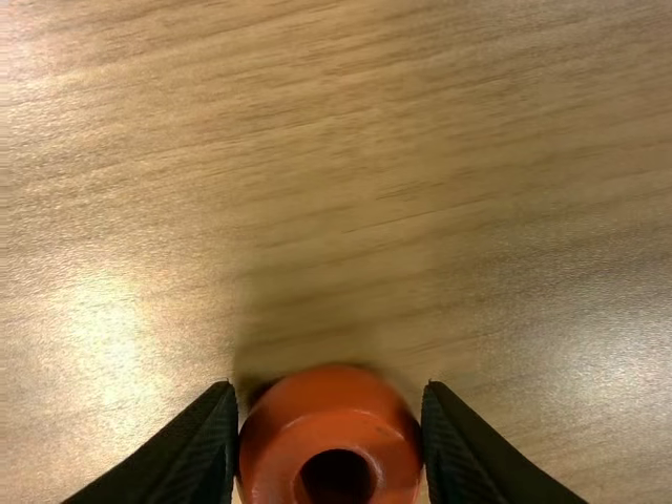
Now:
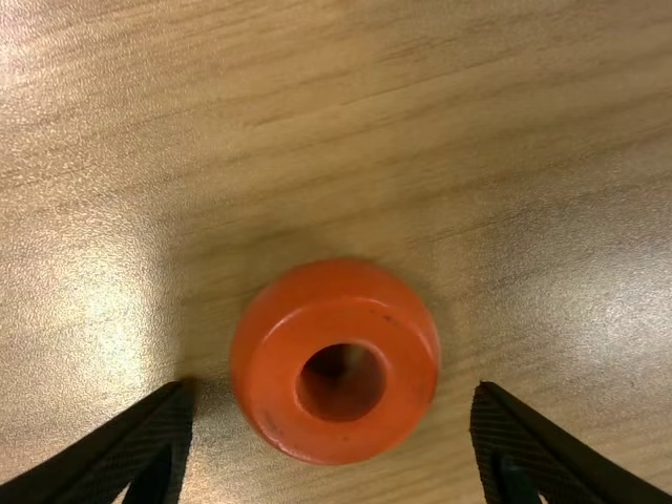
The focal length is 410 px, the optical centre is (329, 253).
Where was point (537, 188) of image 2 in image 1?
[511, 308]
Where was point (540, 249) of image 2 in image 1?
[514, 361]
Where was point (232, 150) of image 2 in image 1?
[244, 267]
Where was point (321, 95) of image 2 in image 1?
[325, 224]
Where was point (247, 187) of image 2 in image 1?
[254, 298]
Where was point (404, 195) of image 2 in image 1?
[393, 311]
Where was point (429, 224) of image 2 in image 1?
[414, 336]
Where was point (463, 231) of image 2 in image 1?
[444, 343]
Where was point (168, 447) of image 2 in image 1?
on the gripper
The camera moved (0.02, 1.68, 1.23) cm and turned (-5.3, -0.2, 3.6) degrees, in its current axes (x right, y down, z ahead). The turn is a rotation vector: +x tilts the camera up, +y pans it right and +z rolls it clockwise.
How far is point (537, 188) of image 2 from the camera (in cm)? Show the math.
In image 1: (511, 308)
Lens distortion: small
Corrected for the turn = (511, 308) rotated by (5.3, 0.2, -3.6) degrees = (513, 258)
Shift in y = 258 - 188 = 70 px
Pixels from centre = 258 - 253 = 5 px
Depth = (focal length * move down - pixels from centre * move ahead) / shift = (410 * 1.68 - 5 * 1.23) / 70 = (688.8 - 6.15) / 70 = 682.65 / 70 = 9.8 cm
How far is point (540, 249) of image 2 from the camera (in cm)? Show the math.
In image 1: (514, 361)
Lens distortion: small
Corrected for the turn = (514, 361) rotated by (5.3, 0.2, -3.6) degrees = (517, 310)
Shift in y = 310 - 249 = 61 px
Pixels from centre = 310 - 253 = 57 px
Depth = (focal length * move down - pixels from centre * move ahead) / shift = (410 * 1.68 - 57 * 1.23) / 61 = (688.8 - 70.11) / 61 = 618.69 / 61 = 10.1 cm
